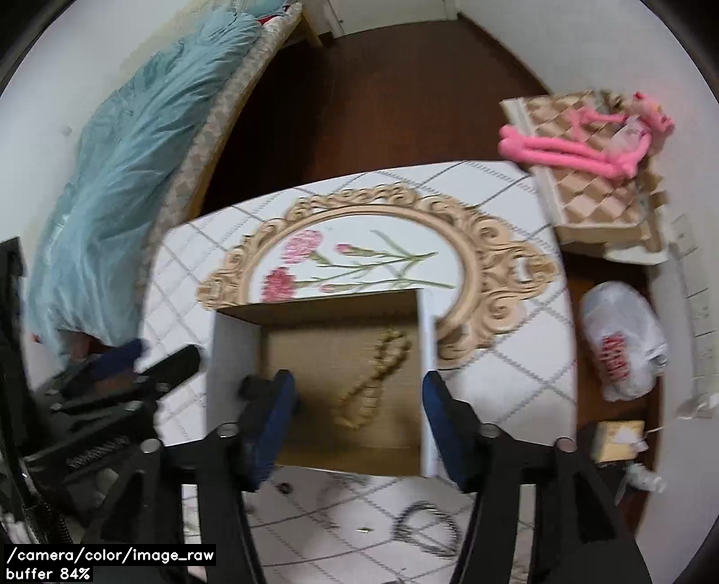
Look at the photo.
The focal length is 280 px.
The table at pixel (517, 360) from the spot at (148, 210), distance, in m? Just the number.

0.602

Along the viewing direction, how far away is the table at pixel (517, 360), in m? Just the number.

0.201

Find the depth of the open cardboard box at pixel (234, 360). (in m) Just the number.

0.234

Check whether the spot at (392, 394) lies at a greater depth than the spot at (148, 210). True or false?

false

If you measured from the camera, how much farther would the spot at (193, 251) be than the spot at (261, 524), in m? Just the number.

0.131

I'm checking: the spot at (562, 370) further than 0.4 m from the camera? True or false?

false

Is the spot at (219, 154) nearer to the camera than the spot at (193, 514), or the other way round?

spot at (193, 514)

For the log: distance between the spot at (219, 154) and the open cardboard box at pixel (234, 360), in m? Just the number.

0.634

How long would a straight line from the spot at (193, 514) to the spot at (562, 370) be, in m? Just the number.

0.465

